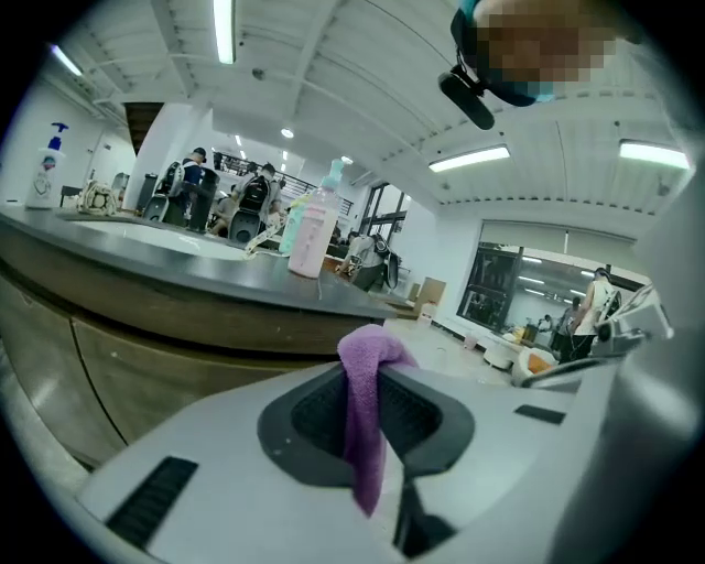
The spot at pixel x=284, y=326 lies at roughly 14.7 centimeters from the camera.
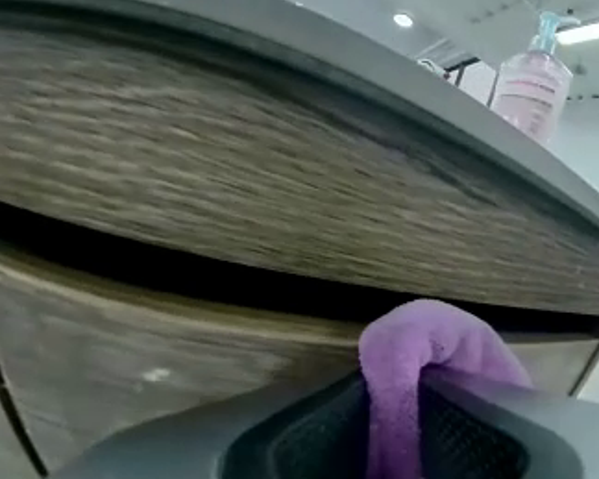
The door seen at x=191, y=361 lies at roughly 9.2 centimeters from the camera.
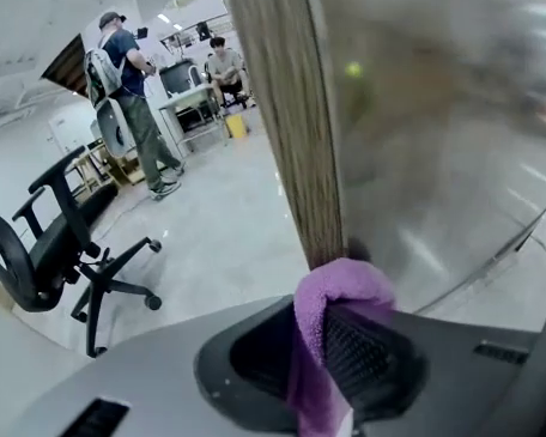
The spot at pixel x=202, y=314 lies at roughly 58.8 centimeters from the camera.
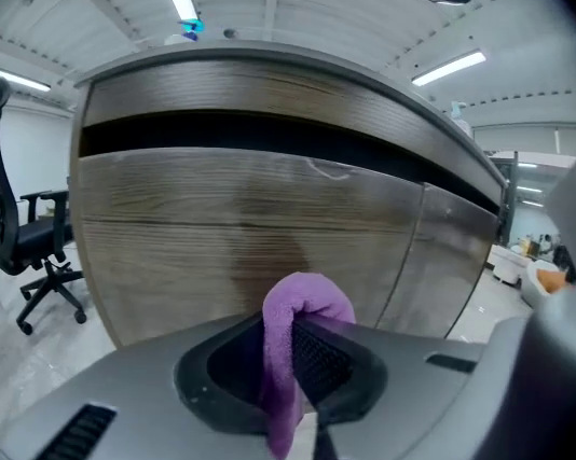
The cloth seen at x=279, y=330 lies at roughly 8.7 centimeters from the camera.
